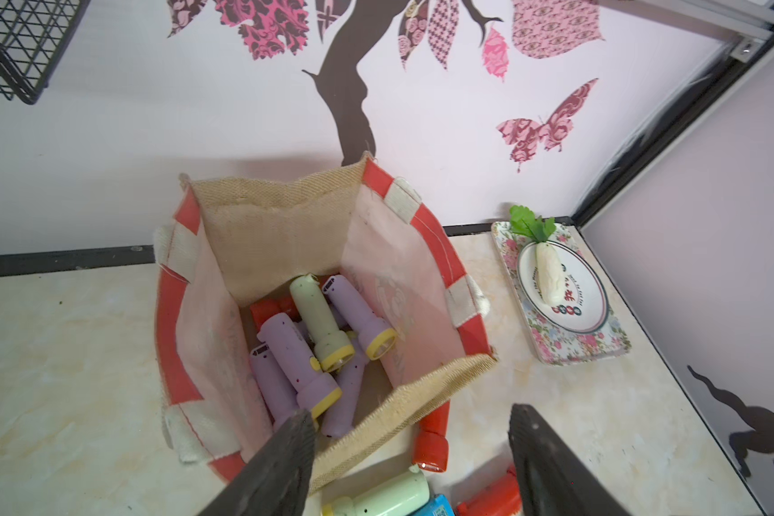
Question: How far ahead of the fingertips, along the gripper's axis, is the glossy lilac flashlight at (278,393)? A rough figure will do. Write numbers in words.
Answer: one hundred eighty-six millimetres

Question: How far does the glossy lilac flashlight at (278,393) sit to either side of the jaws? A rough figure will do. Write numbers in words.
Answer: left: one hundred fifty-three millimetres

